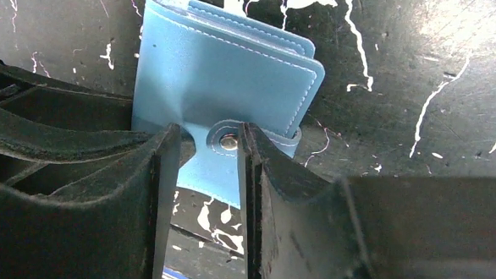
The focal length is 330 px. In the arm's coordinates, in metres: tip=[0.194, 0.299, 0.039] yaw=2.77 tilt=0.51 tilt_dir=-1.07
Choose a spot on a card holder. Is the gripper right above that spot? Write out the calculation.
Card holder: pixel (217, 70)
Going straight down, the gripper lands at: (211, 124)
Gap right in the picture ≈ 0.003 m
Gap up in the picture ≈ 0.028 m
Picture right, in the arm's axes = (cos(yaw), sin(yaw)) = (cos(2.77), sin(2.77)) = (-0.932, 0.363)
Picture up, in the arm's axes = (-sin(yaw), cos(yaw)) = (-0.363, -0.932)
Move = gap right * picture right + gap up * picture up = 0.003 * (-0.932, 0.363) + 0.028 * (-0.363, -0.932) = (-0.013, -0.025) m
Target = tip + move = (0.194, 0.299) + (-0.013, -0.025) = (0.181, 0.274) m
Length of the move = sqrt((-0.013)^2 + (-0.025)^2) = 0.028 m
Lined up (within 0.02 m)? 0.028 >= 0.02, so no
